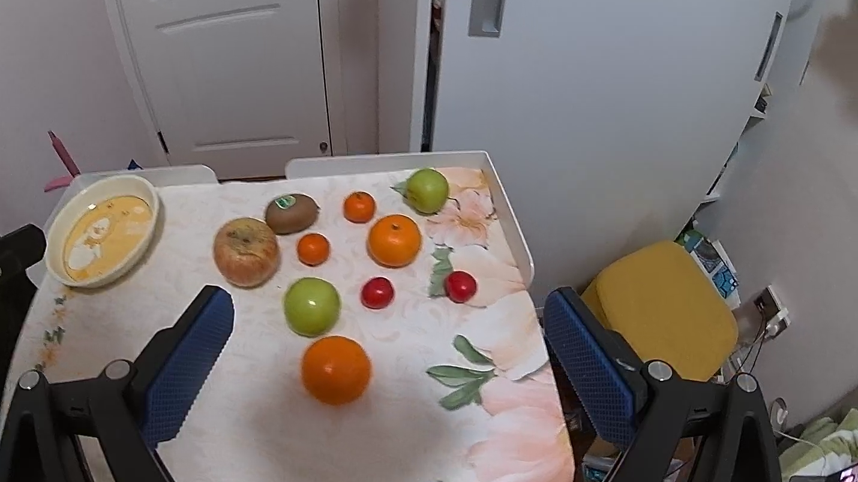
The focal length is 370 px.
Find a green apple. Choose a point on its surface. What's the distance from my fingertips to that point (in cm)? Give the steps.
Where the fingertips would meet: at (388, 288), depth: about 12.9 cm
Green apple: at (312, 304), depth: about 31.1 cm
Ahead = object depth - fingertip depth = 31.1 - 12.9 = 18.2 cm
Right of the fingertips: about -6.6 cm
Down from the fingertips: about 6.8 cm
Straight-line distance = sqrt(ahead^2 + right^2 + down^2) = sqrt(18.2^2 + (-6.6)^2 + 6.8^2) = 20.5 cm
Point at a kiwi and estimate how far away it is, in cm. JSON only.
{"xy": [292, 213], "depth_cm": 41.0}
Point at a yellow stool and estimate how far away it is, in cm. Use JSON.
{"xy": [666, 310], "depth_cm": 64.5}
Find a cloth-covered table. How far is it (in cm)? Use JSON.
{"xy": [265, 437], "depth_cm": 25.3}
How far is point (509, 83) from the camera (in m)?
0.504
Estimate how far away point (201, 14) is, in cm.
106.5
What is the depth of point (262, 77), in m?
1.269
